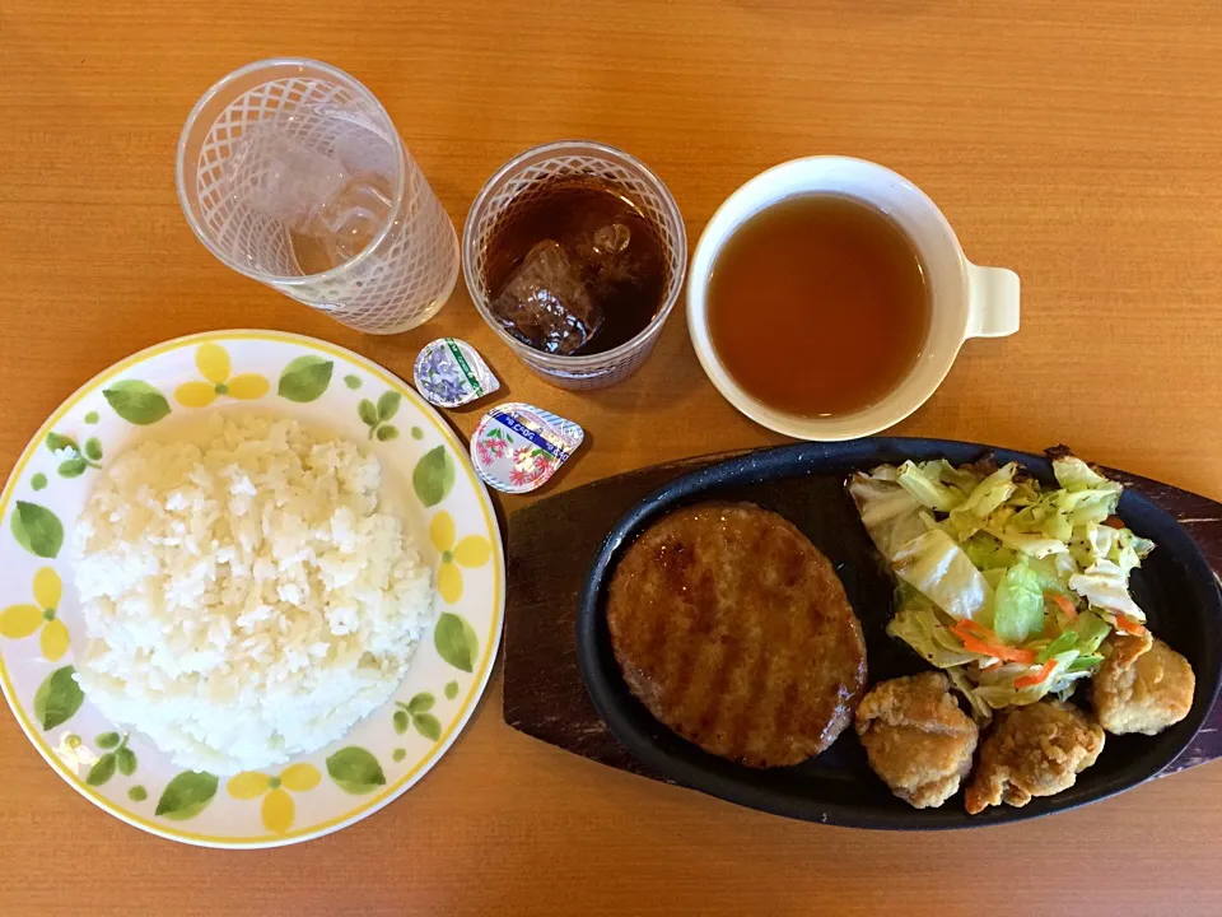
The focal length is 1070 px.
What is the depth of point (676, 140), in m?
0.47
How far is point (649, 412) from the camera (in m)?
0.46
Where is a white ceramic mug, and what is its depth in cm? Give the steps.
Location: (940, 261)
Endpoints: (693, 256), (1016, 320)
Span in pixels = √((1016 − 693)² + (320 − 256)²) = 329 px
Real span ≈ 13.0 cm
Distance = focal length × real span ÷ span in pixels = 1070 × 13.0 ÷ 329 = 42.3 cm
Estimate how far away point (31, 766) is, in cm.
45.6
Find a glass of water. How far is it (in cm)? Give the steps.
Location: (316, 196)
Endpoints: (204, 94), (438, 308)
Span in pixels = √((438 − 204)² + (308 − 94)²) = 317 px
Real span ≈ 12.6 cm
Distance = focal length × real span ÷ span in pixels = 1070 × 12.6 ÷ 317 = 42.5 cm
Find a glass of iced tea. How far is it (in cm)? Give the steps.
Location: (574, 260)
Endpoints: (554, 143), (597, 387)
Span in pixels = √((597 − 554)² + (387 − 143)²) = 248 px
Real span ≈ 9.7 cm
Distance = focal length × real span ÷ span in pixels = 1070 × 9.7 ÷ 248 = 41.9 cm
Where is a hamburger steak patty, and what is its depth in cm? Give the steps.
Location: (737, 633)
Endpoints: (648, 529), (831, 740)
Span in pixels = √((831 − 648)² + (740 − 529)²) = 279 px
Real span ≈ 10.9 cm
Distance = focal length × real span ÷ span in pixels = 1070 × 10.9 ÷ 279 = 41.8 cm
